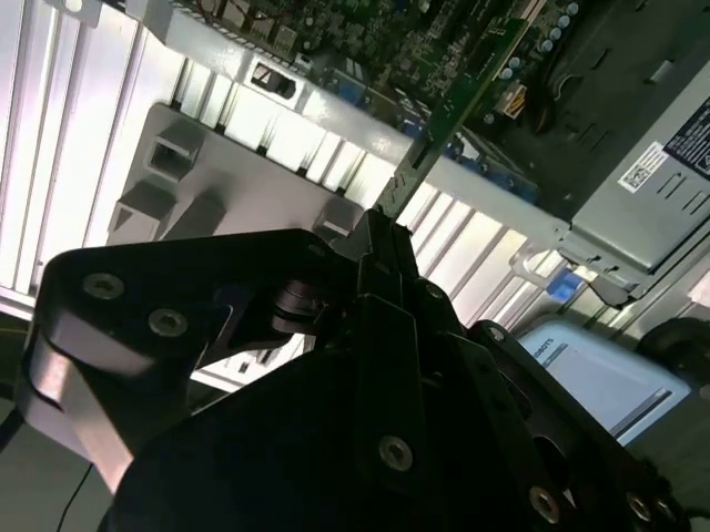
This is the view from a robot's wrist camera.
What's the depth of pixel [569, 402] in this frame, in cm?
About 10.5 cm.
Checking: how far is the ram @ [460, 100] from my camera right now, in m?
About 0.162 m.
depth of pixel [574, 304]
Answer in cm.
About 47.5 cm.
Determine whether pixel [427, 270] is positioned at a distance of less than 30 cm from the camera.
No.
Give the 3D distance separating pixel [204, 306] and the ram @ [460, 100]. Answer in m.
About 0.125 m.
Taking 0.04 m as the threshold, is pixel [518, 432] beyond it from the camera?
Yes.
